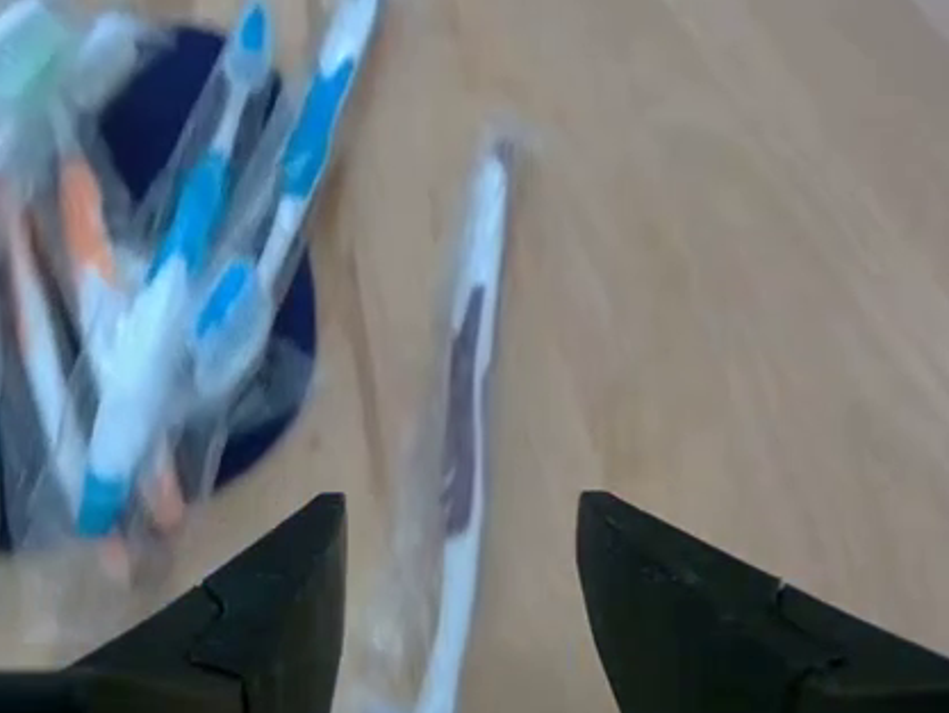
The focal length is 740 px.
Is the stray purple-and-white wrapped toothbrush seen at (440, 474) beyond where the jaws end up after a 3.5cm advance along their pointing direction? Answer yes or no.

Yes.

